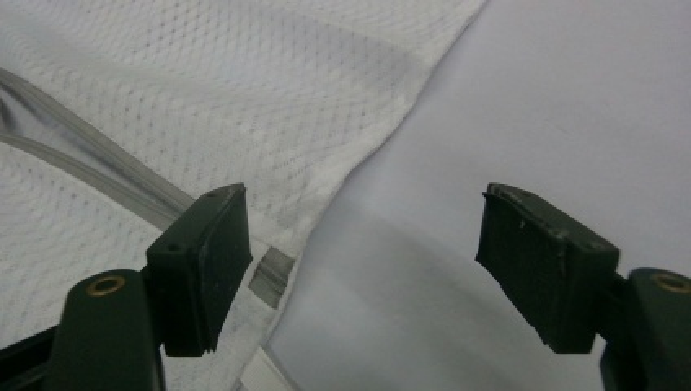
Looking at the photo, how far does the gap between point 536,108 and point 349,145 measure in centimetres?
8.1

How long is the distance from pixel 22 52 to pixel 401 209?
0.710ft

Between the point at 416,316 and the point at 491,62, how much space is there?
0.387ft

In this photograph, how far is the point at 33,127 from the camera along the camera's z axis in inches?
6.72

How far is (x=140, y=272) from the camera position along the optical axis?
6.7cm

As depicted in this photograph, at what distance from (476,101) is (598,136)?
0.161 ft

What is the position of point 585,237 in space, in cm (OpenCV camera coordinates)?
(4.7, 0.8, 6.9)

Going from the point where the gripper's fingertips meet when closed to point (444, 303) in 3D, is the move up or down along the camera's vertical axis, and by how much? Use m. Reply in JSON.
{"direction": "down", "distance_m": 0.031}

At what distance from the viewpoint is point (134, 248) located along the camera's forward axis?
0.448 feet

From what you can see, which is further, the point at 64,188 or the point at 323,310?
the point at 64,188

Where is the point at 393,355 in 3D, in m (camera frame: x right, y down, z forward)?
(0.016, 0.053, 0.116)

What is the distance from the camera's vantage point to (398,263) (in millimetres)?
128

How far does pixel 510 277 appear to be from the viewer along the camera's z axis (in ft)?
0.278

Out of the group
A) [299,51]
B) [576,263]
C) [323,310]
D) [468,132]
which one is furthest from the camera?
[299,51]

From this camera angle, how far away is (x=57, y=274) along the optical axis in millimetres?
137

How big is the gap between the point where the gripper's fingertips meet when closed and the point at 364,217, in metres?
0.024

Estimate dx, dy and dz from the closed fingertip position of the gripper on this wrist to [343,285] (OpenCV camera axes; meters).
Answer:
(-0.009, 0.026, 0.014)

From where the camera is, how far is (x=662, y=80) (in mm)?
148

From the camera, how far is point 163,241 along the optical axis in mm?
68

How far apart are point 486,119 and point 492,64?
0.031 meters

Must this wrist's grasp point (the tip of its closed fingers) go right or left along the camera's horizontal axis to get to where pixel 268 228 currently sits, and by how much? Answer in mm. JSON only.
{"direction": "left", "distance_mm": 37}

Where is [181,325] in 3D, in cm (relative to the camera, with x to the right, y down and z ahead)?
(-3.1, 2.5, 6.7)

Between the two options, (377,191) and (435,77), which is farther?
(435,77)

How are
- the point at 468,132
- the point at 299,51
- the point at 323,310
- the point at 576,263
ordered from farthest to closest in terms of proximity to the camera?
the point at 299,51, the point at 468,132, the point at 323,310, the point at 576,263

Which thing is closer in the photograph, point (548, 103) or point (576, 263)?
point (576, 263)

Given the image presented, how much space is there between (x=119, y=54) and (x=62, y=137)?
0.054 meters

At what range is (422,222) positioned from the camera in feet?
0.436
